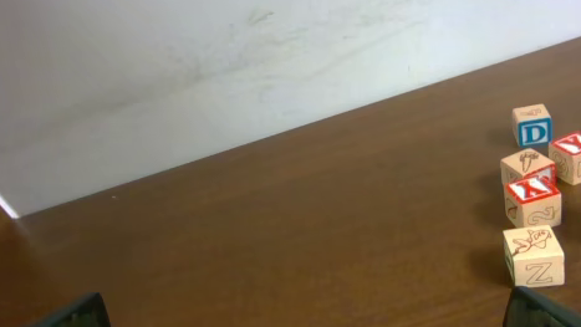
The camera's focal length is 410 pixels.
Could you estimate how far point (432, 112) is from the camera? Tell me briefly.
Depth: 21.1 inches.
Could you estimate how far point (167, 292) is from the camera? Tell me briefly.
Depth: 15.8 inches.
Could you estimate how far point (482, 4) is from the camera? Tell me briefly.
Depth: 22.1 inches.
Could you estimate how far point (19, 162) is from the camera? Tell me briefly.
Depth: 26.7 inches.
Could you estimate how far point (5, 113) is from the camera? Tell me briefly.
Depth: 25.1 inches.
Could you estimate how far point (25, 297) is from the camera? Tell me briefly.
Depth: 19.2 inches.
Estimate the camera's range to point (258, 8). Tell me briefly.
Depth: 22.2 inches.
